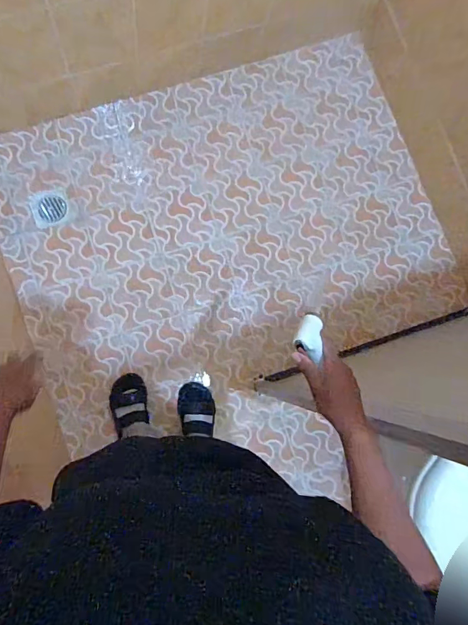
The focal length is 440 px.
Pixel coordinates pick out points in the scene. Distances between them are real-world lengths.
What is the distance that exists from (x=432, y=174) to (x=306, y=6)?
667 mm

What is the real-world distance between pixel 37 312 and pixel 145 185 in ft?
1.677

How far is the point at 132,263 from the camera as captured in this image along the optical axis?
4.335ft

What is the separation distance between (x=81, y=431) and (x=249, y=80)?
1224 millimetres

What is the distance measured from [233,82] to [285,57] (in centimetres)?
20.2

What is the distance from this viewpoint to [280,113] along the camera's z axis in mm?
1439

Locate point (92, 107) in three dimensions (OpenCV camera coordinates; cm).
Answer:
(-44.9, -64.4, 133.9)

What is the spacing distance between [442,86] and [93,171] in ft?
3.582

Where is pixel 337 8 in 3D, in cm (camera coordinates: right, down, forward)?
(32.4, -96.4, 139.8)

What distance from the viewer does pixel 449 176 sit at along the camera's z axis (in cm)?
143.4

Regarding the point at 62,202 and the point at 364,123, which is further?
the point at 364,123

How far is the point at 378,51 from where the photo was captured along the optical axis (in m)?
1.439

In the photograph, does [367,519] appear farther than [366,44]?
No

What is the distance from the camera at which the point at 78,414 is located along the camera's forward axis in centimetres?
121.7

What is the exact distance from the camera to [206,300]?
1353 millimetres

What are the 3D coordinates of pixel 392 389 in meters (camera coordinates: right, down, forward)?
(0.389, 0.190, 1.113)

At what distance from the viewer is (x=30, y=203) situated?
1289 mm

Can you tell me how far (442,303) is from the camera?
1.432 metres

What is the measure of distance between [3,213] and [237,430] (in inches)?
38.13

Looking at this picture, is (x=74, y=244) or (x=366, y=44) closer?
(x=74, y=244)

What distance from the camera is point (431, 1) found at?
125.7 cm

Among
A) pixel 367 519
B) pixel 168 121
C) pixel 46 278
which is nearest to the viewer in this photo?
pixel 367 519

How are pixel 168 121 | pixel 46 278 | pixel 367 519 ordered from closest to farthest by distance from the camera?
pixel 367 519, pixel 46 278, pixel 168 121
